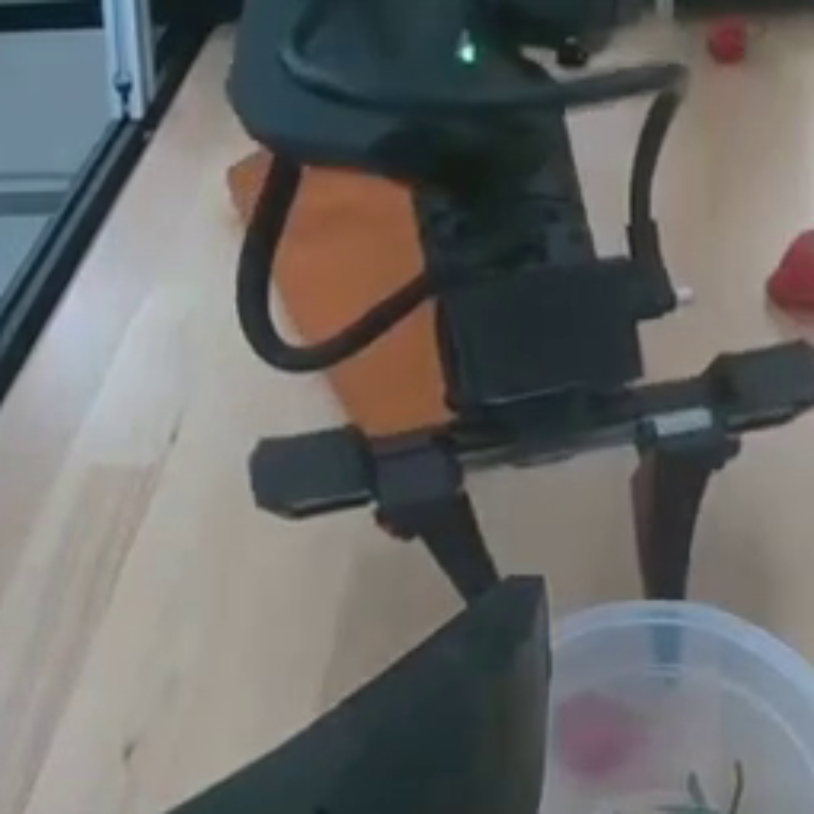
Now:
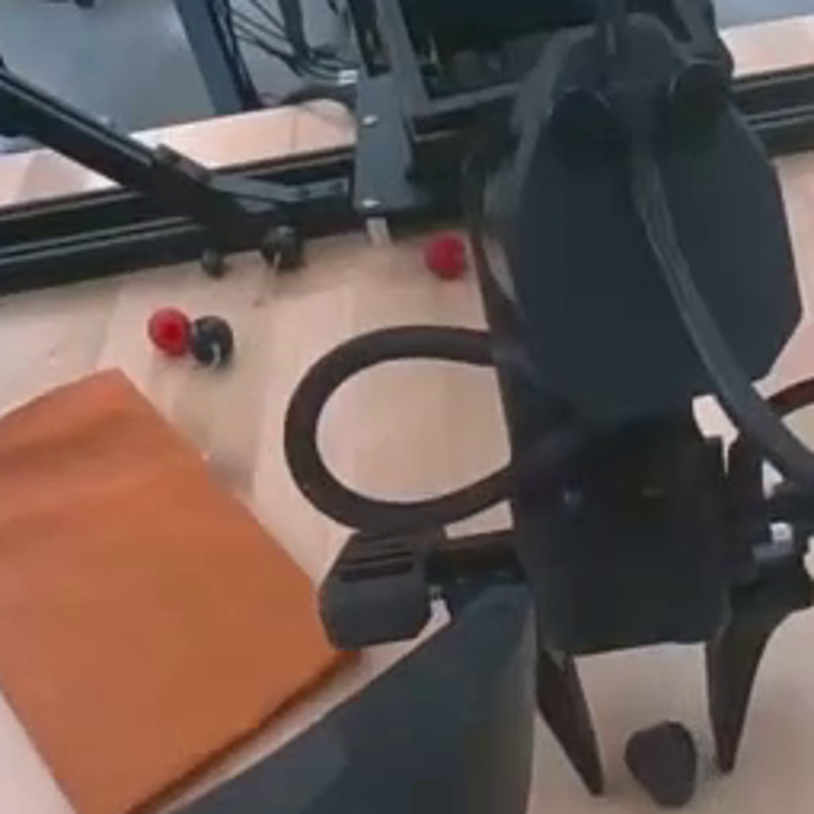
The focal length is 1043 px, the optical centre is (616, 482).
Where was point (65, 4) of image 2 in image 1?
out of view
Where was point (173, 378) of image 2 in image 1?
hidden
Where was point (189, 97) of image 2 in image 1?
out of view
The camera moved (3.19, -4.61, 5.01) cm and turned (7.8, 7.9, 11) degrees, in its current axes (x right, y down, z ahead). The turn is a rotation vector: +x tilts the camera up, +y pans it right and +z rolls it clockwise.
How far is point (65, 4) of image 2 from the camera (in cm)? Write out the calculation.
Same point in image 1: out of view, so can't triangulate
Depth by eye ≈ 304.4 cm
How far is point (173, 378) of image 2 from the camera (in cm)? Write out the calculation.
Same point in image 1: hidden, so can't triangulate
Depth by eye ≈ 53.9 cm
